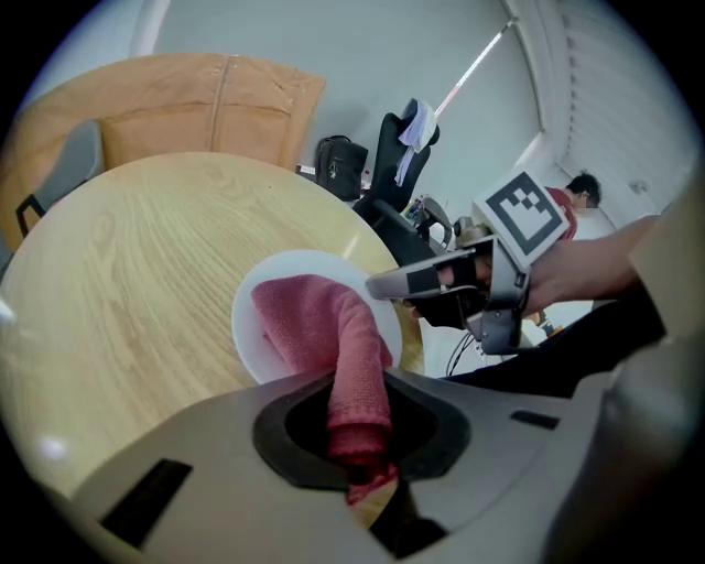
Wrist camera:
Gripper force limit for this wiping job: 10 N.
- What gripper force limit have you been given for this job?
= 10 N
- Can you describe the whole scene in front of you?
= A reddish-pink cloth is held in the gripper at the bottom of the view and drapes over a white plate at the edge of a round wooden table. On the right, a hand operates another gripper device with a black-and-white marker on it. Behind are office chairs, a black backpack and a person in a red top.
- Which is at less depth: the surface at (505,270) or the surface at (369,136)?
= surface at (505,270)
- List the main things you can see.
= Table, plate, cloth, grippers, marker, chairs, backpack, people
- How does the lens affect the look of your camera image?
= The wide fisheye lens bends straight lines and leaves the corners dark.
